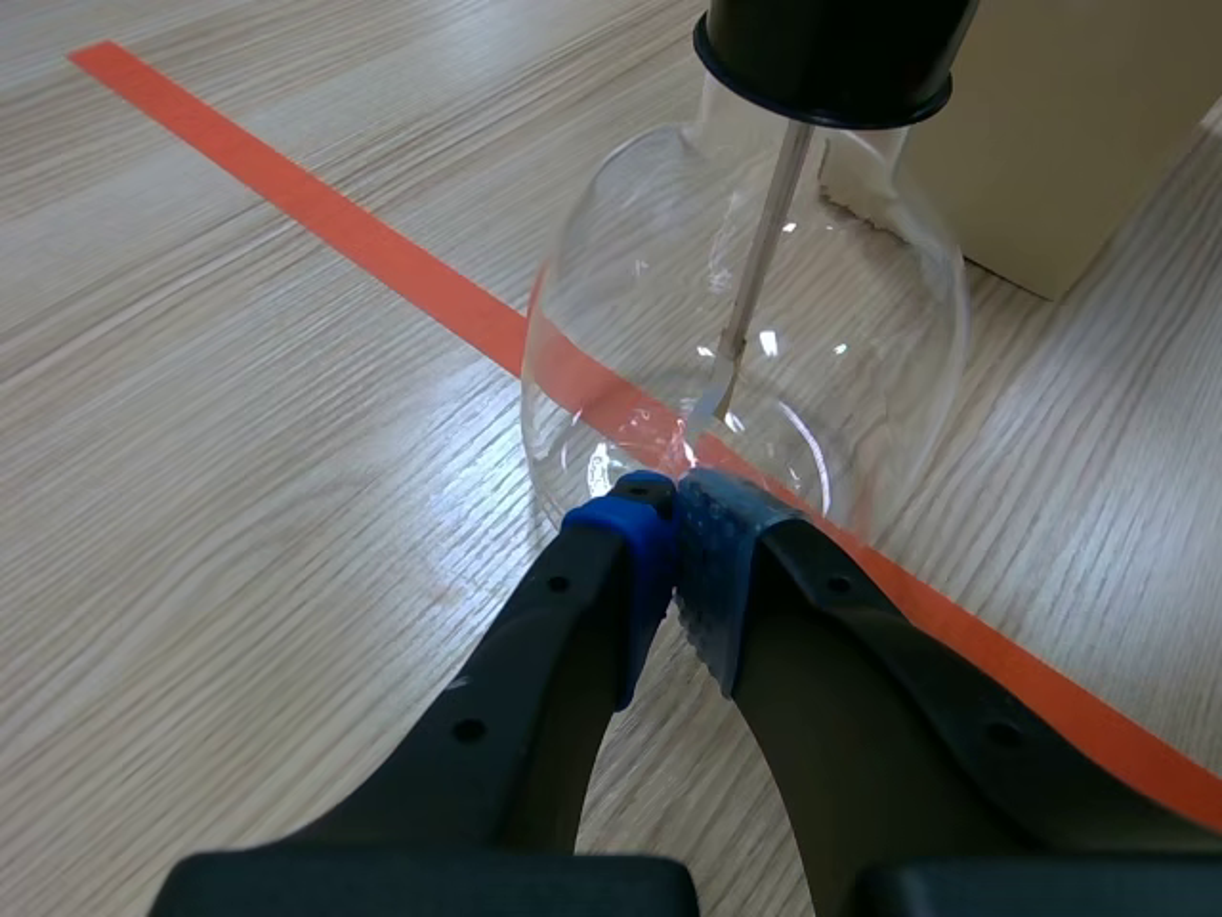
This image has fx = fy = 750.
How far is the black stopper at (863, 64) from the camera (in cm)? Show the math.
Physical span ≈ 3.4 cm
Opposite edges: (705, 64), (949, 64)
Apparent span = 949 - 705 = 244 px
Depth = focal length * physical span / apparent span = 750 * 3.4 / 244 = 10.5 cm
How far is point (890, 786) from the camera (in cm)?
7.5
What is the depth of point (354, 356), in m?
0.22
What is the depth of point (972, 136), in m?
0.24
